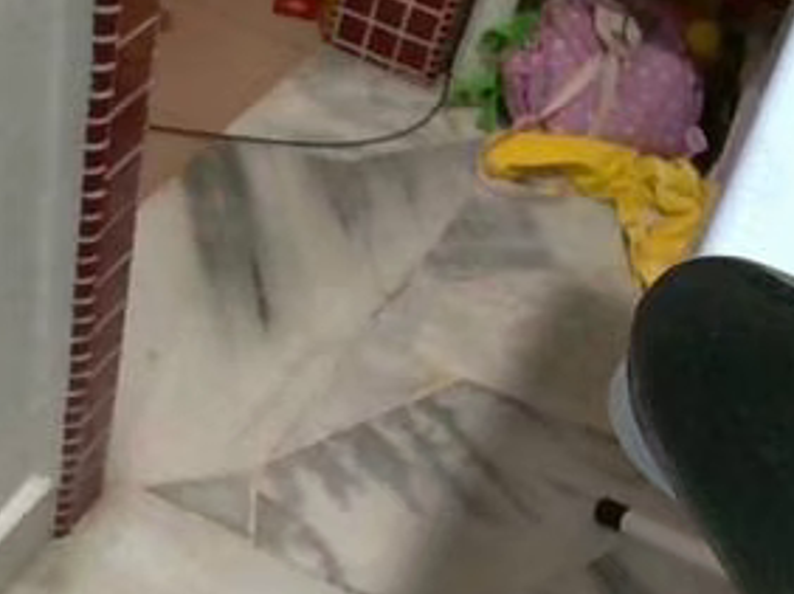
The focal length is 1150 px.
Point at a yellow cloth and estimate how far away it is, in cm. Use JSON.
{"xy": [660, 198], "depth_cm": 144.9}
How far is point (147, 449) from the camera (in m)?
1.067
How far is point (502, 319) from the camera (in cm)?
127.5
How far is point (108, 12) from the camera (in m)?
0.657
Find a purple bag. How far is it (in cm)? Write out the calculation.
Position in the image: (603, 71)
Endpoints: (522, 50), (699, 85)
Span in the image = sqrt((699 - 522)^2 + (85 - 50)^2) = 180 px
Actual span: about 22.8 cm
Depth = focal length * actual span / span in the image = 1150 * 22.8 / 180 = 145.7 cm
